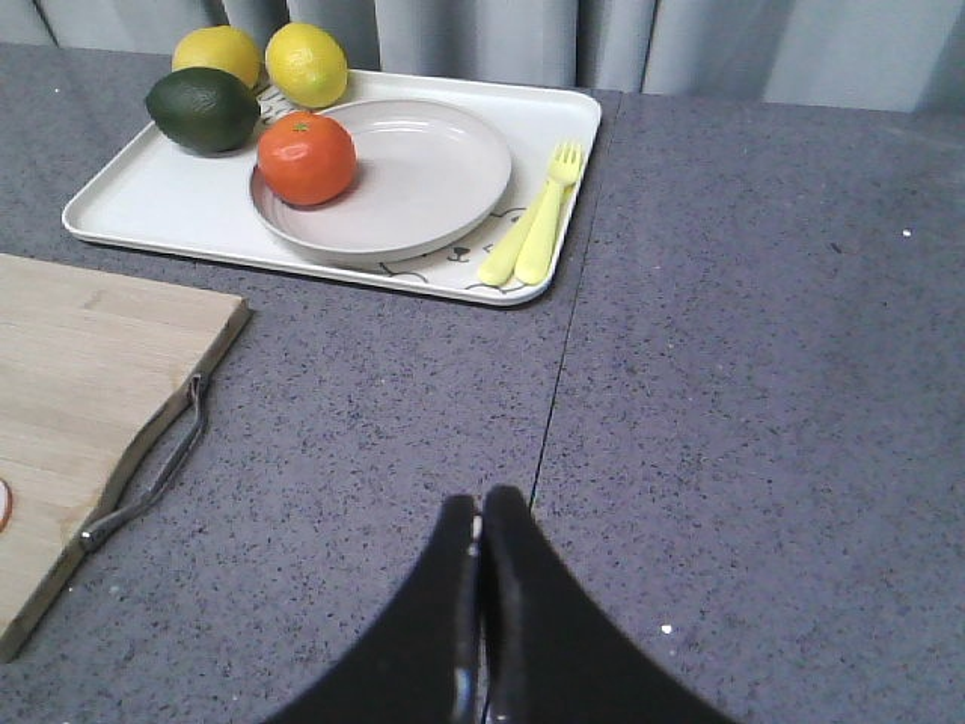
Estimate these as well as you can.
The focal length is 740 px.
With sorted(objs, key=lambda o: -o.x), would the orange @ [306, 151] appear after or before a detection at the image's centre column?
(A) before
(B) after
B
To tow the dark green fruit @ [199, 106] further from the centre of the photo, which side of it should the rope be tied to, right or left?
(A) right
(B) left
B
